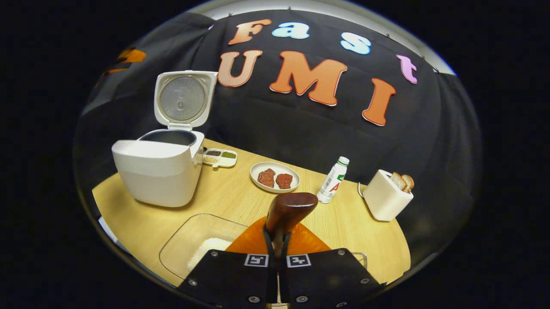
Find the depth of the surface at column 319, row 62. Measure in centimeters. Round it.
54 cm.
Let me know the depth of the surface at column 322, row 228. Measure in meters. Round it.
0.32 m.
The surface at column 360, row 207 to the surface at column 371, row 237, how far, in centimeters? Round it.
17 cm.
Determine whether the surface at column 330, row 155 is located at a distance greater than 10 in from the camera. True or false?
True.
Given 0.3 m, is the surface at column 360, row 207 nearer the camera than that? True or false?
False.
